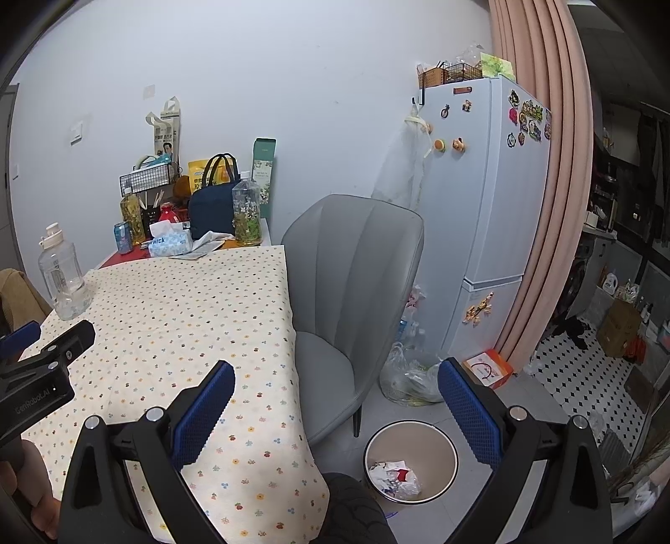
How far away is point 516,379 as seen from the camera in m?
1.178

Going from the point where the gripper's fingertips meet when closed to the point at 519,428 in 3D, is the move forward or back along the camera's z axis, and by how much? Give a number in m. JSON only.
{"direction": "back", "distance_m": 0.075}

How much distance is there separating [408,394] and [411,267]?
769mm

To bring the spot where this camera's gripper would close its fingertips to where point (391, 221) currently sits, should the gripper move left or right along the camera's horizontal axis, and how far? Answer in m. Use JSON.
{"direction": "right", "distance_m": 0.147}

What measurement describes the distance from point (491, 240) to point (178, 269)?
1080 millimetres

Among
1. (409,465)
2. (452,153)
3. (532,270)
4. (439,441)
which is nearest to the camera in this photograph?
(439,441)

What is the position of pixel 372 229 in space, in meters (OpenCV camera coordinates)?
(0.104, -0.160, 0.700)

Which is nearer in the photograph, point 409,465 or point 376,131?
point 409,465

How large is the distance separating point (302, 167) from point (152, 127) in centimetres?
76.2

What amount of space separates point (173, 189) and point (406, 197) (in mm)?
1114

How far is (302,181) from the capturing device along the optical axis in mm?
1123

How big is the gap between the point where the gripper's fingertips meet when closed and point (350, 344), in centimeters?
65.5

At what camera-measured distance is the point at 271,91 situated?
0.869 m

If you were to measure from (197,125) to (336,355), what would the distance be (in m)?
1.114

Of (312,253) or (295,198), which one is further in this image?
(295,198)

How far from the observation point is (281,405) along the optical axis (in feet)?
0.978

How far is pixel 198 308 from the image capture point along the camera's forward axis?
1.528 ft

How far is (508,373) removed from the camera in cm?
110.9

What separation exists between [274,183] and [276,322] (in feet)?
2.808

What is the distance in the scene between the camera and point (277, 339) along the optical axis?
408mm

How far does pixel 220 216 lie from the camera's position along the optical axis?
0.777m

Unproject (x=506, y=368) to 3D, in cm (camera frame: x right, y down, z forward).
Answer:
(94.7, 44.8, 114.4)

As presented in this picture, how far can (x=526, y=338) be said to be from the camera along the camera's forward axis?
107.5 centimetres

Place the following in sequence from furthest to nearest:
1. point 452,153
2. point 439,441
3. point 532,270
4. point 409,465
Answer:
point 532,270
point 452,153
point 409,465
point 439,441

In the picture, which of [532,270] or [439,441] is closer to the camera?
[439,441]

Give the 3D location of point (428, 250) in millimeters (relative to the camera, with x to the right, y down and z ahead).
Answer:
(455, -176, 1186)

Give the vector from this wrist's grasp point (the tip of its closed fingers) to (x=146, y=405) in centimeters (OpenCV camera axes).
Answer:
(-26.0, 12.6, 12.6)
